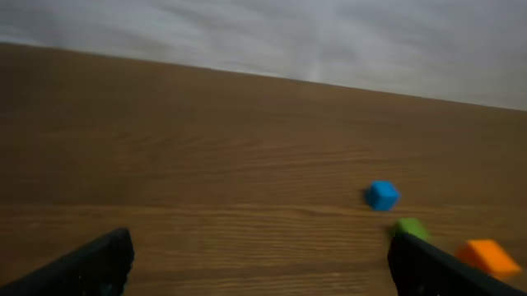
Based on the hand-eye camera, up or down to aim at the orange cube near (482, 253)?
=> down
If I'm looking through this camera, how far away is the orange cube near (482, 253)? Use inches. Digits only.
=> 8.4
Figure out whether the blue cube near (383, 196) lies left or right of the hand.
=> right
gripper pushed 10 in where it points... still short of the green cube near (408, 225)?
=> No
how far sideways is the green cube near (408, 225) from the tool tip
Use inches.
=> right: 6.1
Test item: indicate whether the orange cube near (482, 253) is located left or right of the gripper.
=> right
